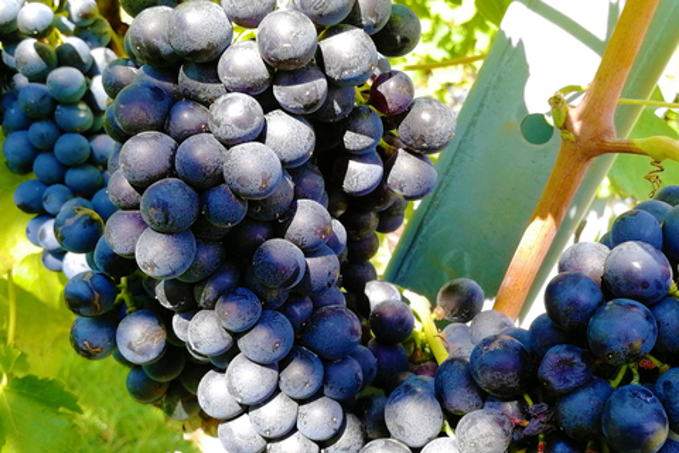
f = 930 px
**What is the distance between the camera and point (515, 180)?
Options: 25.8 centimeters | 14.9 centimeters | 44.6 centimeters | 77.2 centimeters**
25.8 centimeters

**Of the dark purple grape @ (621, 331) and the grape stem @ (440, 64), which has the smaller depth?
Options: the dark purple grape | the grape stem**
the dark purple grape

**Estimate depth: point (350, 26).
Options: 9.8 centimeters | 88.0 centimeters | 20.4 centimeters | 42.4 centimeters**
20.4 centimeters

**what's the real distance the grape stem @ (440, 64) to the dark purple grape @ (621, 331)
Options: 6.7 centimeters | 12.7 centimeters | 24.2 centimeters | 46.1 centimeters**
12.7 centimeters

